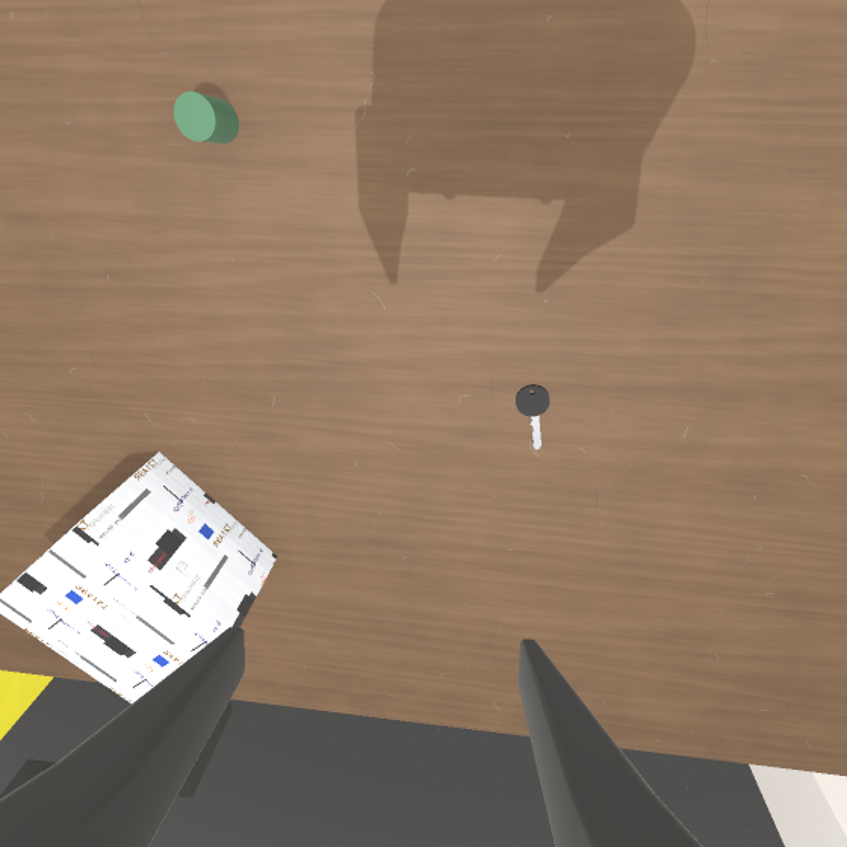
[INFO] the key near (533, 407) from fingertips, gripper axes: Right 8.2 centimetres, up 2.7 centimetres and forward 25.5 centimetres.
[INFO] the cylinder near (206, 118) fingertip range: 29.4 centimetres.
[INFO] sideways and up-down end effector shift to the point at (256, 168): Left 9.9 centimetres and up 17.9 centimetres.
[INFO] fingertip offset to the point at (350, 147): Left 3.9 centimetres, up 18.8 centimetres and forward 21.6 centimetres.
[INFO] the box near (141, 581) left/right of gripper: Left.
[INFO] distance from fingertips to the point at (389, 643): 41.4 centimetres.
